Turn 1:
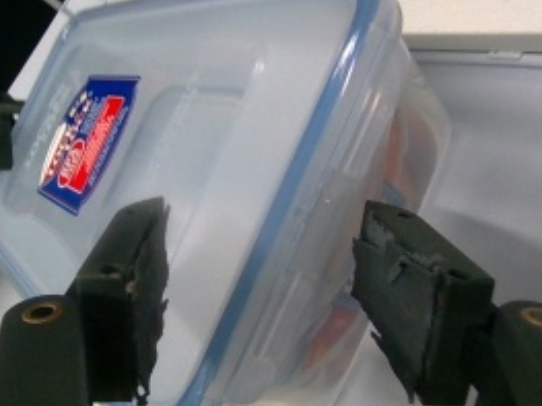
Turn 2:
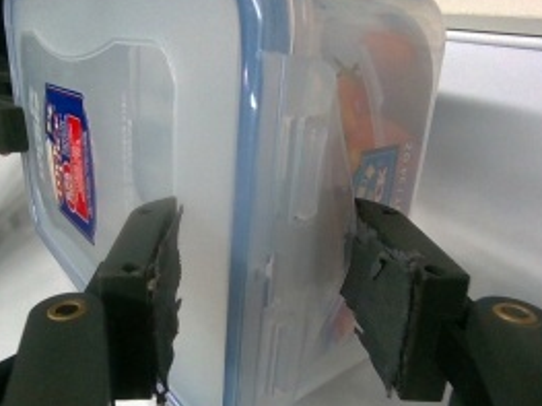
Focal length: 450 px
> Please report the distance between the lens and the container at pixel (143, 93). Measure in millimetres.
116
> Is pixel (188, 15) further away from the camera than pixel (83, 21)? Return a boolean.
false
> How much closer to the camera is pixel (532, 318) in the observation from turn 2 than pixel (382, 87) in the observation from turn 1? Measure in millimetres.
33
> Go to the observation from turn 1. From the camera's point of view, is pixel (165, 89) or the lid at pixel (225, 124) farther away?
pixel (165, 89)
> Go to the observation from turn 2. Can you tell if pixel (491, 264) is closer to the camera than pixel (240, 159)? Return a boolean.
false
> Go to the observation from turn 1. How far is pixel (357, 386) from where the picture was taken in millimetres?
139
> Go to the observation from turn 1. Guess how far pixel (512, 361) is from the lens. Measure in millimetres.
63
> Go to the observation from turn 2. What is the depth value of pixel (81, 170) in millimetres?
179
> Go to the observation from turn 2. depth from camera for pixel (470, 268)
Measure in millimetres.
156
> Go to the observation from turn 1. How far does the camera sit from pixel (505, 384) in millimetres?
62
